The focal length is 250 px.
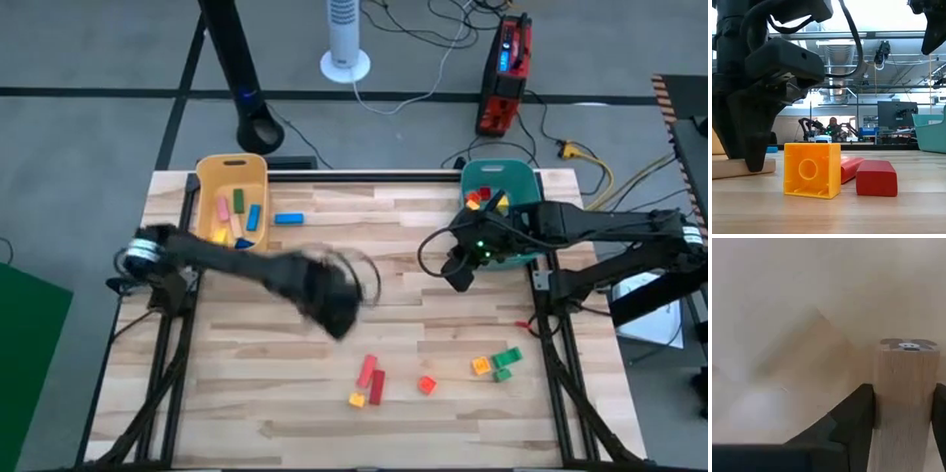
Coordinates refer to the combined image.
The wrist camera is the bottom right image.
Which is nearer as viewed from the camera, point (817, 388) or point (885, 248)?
point (885, 248)

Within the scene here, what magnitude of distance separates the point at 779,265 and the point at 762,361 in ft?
0.133

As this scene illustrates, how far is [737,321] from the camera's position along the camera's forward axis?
4.28 inches

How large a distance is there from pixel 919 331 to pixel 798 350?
2.09 inches

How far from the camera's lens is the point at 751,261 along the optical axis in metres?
0.100

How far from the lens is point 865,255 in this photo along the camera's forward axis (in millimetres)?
95

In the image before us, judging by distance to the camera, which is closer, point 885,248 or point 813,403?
point 885,248

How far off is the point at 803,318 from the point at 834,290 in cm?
1.7

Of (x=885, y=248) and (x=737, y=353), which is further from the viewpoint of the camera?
(x=737, y=353)

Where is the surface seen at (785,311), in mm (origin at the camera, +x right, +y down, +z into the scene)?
(-17, -18, 105)

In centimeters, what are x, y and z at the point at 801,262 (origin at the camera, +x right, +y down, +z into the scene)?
(-1.0, -3.6, 9.8)

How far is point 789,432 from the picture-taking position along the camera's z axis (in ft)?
0.407

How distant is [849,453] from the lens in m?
0.062

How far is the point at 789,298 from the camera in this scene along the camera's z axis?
10.3 cm

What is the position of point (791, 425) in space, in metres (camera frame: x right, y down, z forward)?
(-0.017, 0.033, 0.123)

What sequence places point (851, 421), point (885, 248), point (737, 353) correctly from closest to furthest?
point (851, 421) → point (885, 248) → point (737, 353)

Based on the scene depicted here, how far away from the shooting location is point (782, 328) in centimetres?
10.8

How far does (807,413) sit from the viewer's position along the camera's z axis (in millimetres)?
120

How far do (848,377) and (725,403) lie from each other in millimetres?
56

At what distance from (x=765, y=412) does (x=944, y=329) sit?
9.0 cm

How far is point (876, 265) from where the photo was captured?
9.5 centimetres

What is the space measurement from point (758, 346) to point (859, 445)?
0.062m

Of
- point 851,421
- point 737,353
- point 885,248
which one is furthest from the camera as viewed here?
point 737,353
